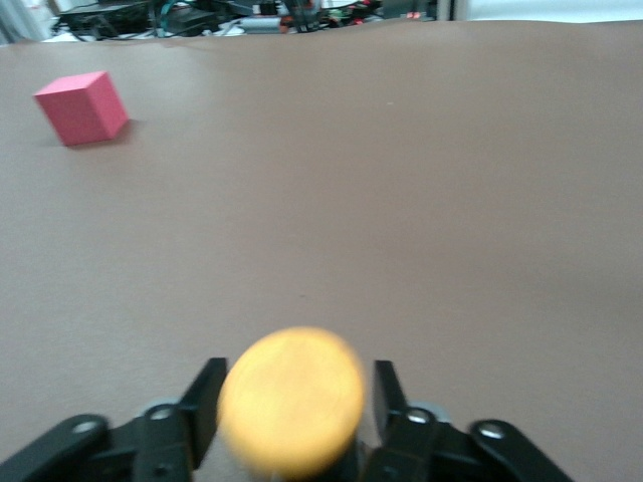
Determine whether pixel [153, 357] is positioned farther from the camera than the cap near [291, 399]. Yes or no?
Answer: yes
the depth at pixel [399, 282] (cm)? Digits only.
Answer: 22.5
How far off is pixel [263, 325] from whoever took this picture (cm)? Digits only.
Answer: 21.5
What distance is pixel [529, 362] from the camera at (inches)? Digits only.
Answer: 7.0
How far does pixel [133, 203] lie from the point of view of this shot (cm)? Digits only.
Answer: 33.3
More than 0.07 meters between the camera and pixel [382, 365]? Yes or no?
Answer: yes
